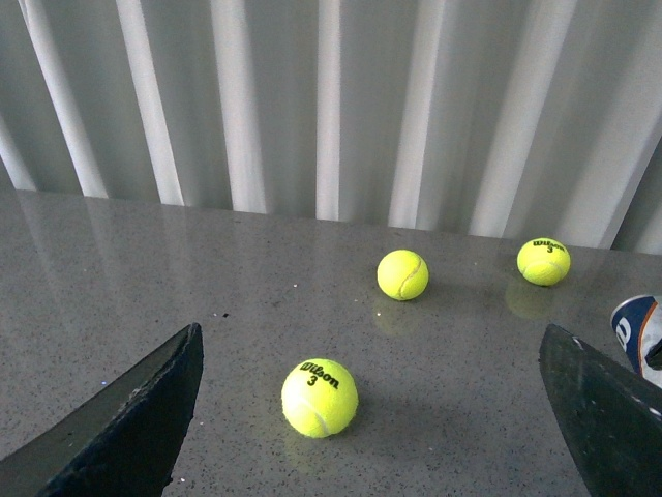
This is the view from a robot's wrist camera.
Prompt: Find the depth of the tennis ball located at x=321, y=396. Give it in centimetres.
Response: approximately 34 centimetres

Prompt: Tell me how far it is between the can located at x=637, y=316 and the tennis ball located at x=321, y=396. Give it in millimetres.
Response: approximately 314 millimetres

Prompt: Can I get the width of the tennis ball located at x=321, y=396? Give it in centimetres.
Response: approximately 7 centimetres

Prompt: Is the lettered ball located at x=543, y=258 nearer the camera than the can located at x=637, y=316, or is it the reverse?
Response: the can

